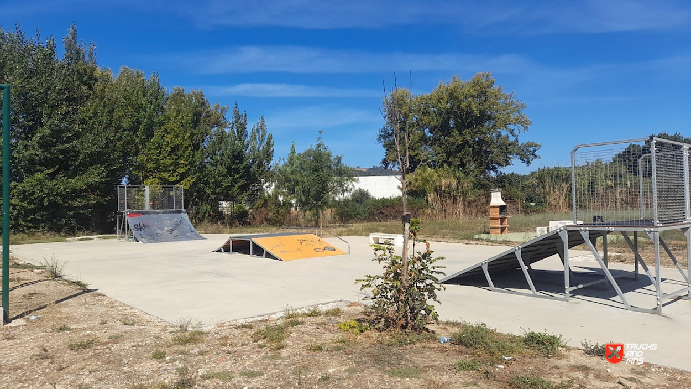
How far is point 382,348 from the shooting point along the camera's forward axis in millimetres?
4781

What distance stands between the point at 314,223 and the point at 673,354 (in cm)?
2357

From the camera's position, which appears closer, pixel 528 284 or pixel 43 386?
pixel 43 386

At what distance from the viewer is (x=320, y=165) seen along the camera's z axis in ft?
87.4

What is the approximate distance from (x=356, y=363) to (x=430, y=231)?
16.9 metres

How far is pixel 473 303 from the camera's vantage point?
709 centimetres

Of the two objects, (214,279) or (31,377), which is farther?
(214,279)

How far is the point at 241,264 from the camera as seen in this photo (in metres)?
12.0

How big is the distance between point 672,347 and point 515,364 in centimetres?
185

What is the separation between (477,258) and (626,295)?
17.2ft

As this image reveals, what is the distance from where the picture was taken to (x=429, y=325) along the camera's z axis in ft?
18.8

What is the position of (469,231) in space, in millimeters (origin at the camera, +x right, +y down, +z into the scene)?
(5208, 1538, 20562)

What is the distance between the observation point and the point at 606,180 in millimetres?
6875

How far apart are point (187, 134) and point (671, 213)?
24.0 meters

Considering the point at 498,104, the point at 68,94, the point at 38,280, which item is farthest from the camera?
the point at 498,104

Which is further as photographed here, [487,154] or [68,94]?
[487,154]

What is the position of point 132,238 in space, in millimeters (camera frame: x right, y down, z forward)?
(-8789, 1806, 20172)

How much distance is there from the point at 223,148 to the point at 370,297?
2382 cm

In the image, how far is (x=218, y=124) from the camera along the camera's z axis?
144 ft

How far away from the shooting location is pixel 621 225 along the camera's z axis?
21.5 feet

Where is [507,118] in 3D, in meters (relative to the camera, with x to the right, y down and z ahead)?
(11.68, -5.51, 35.25)

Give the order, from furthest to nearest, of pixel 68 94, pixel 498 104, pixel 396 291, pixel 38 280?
pixel 498 104, pixel 68 94, pixel 38 280, pixel 396 291

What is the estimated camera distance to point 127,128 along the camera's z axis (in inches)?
1011
